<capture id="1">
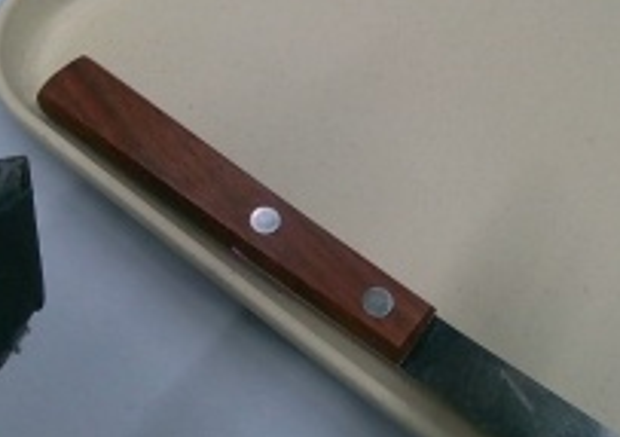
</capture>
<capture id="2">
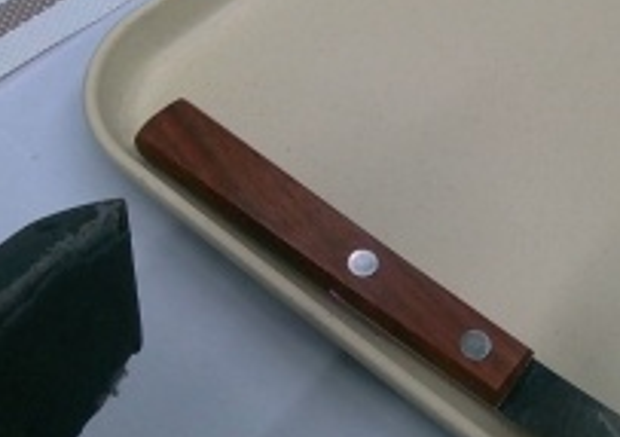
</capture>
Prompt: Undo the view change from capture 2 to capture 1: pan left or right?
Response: Left.

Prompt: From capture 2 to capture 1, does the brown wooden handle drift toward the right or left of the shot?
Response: Left.

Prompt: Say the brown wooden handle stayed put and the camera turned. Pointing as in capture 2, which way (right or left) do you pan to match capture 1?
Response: Right.

